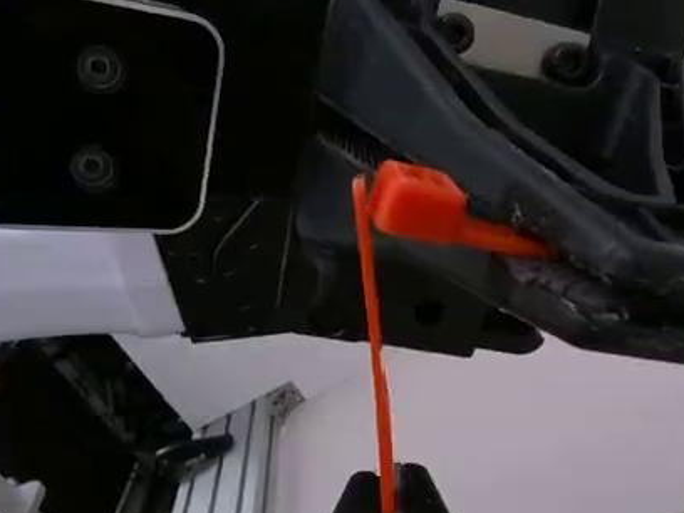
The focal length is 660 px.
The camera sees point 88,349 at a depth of 2.061 m.
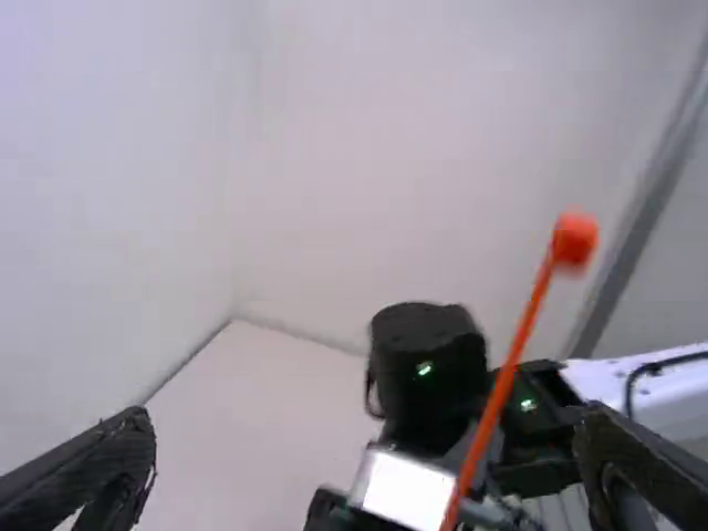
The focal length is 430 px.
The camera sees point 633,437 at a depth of 0.075 m.
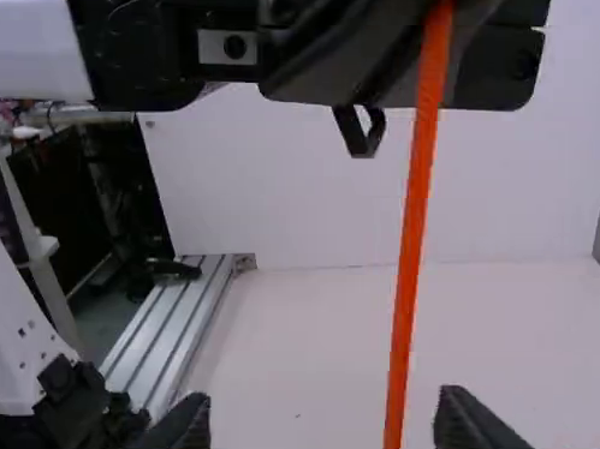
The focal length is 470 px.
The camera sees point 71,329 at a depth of 1.227 m.
